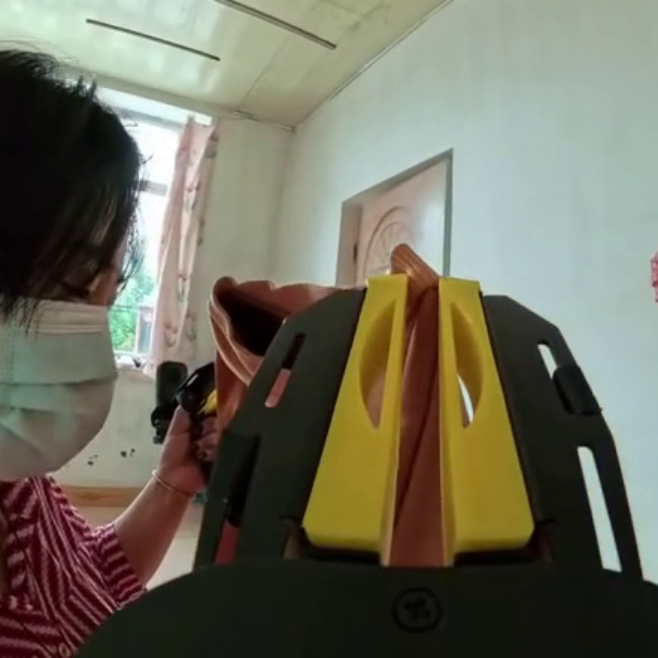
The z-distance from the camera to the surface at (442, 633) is 4 cm.
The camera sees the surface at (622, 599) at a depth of 4 cm.
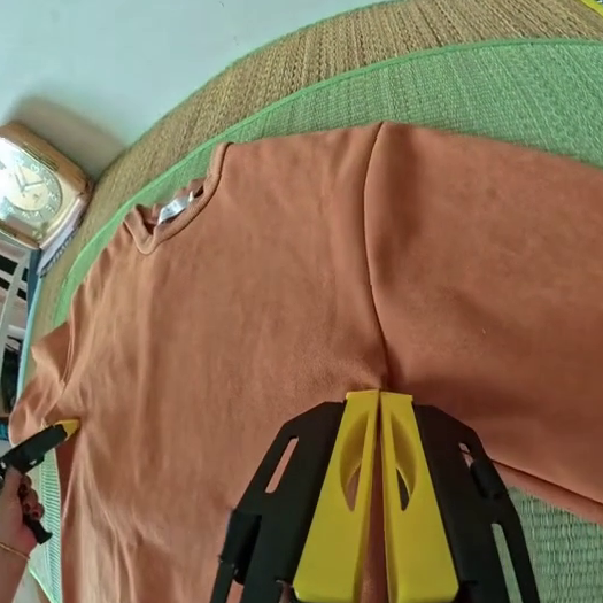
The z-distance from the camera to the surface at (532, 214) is 17 cm.
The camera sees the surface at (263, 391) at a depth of 22 cm.
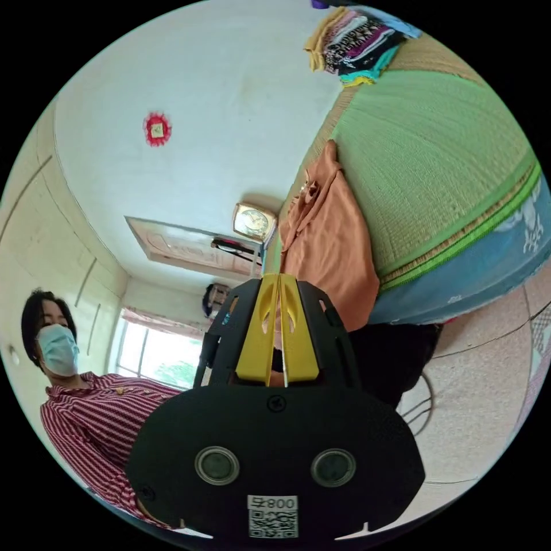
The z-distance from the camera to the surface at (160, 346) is 269 cm.
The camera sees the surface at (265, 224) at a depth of 130 cm.
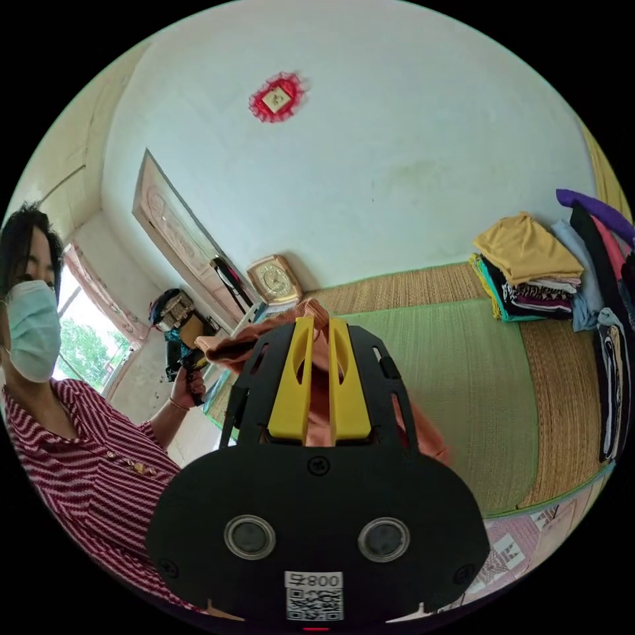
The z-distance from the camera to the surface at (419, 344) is 58 cm.
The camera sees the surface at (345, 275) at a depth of 106 cm.
